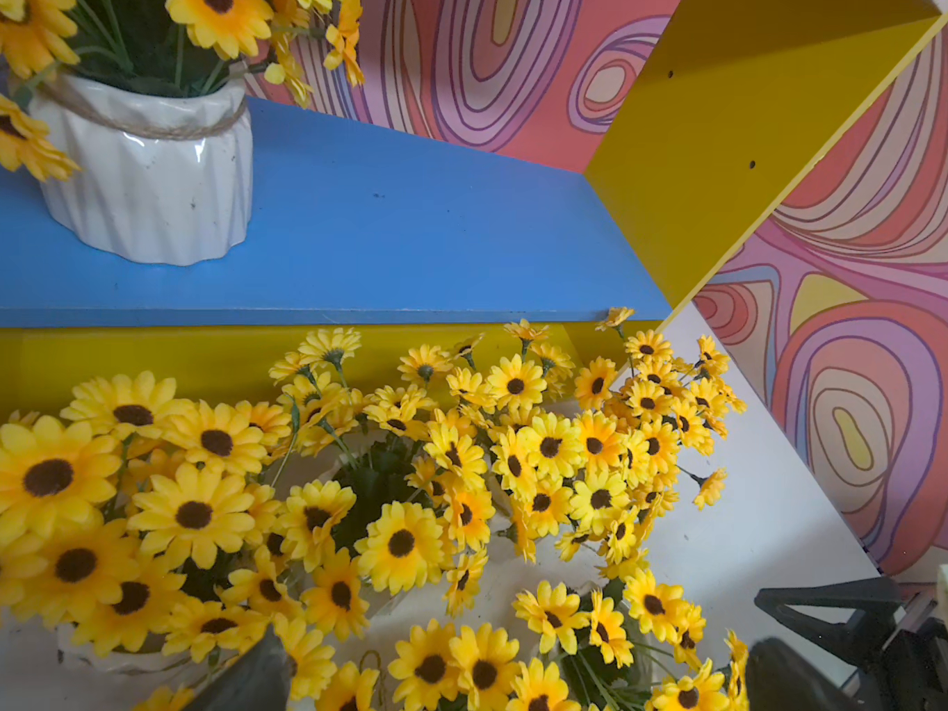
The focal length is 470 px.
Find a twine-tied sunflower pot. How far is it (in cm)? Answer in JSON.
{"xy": [157, 199], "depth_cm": 21.2}
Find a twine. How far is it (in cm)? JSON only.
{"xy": [74, 103], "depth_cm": 18.1}
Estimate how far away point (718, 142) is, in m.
0.415
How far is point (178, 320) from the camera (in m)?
0.236
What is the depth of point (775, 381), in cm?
79.5
